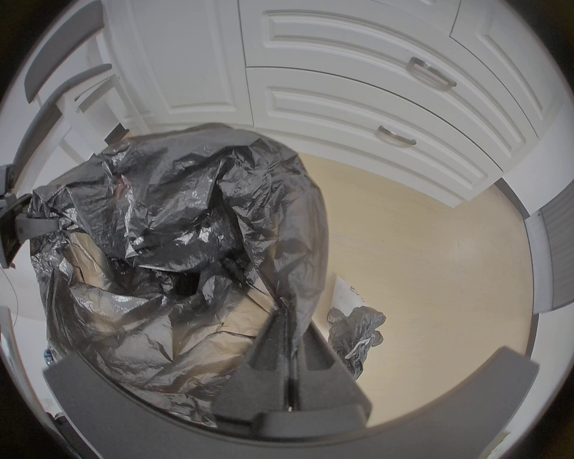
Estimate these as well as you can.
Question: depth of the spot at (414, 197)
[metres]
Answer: That's 0.439 m.

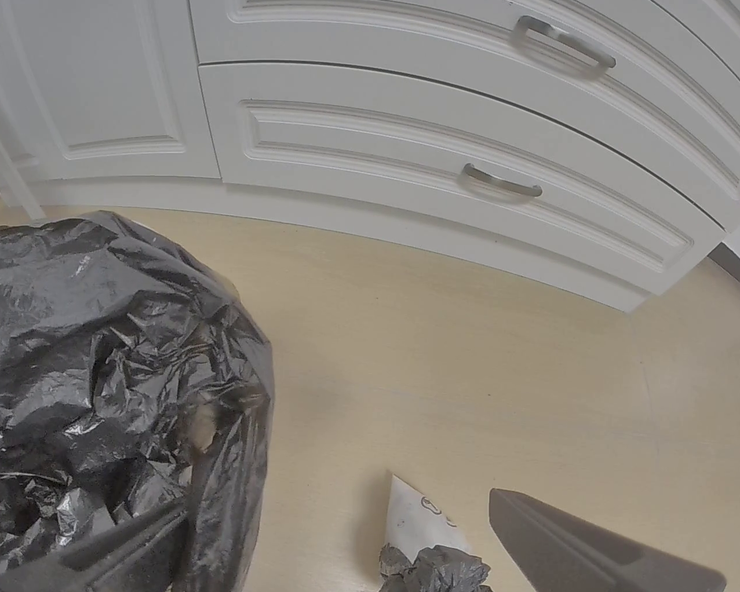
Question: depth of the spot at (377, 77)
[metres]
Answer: That's 0.307 m.

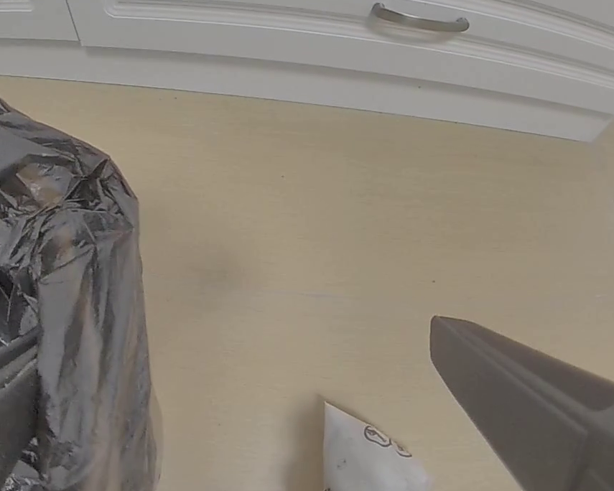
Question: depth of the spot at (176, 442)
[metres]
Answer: That's 0.310 m.

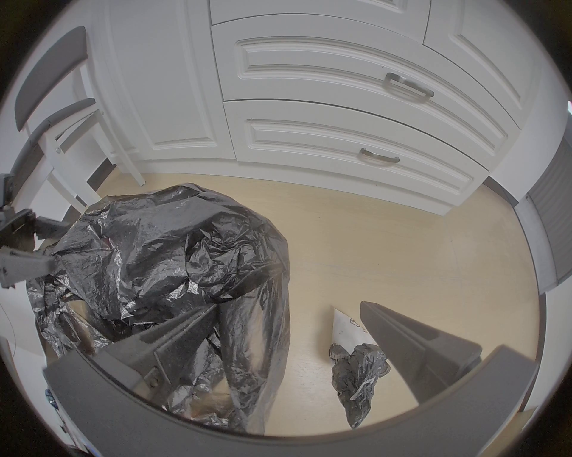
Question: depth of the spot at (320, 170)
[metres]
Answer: That's 0.433 m.

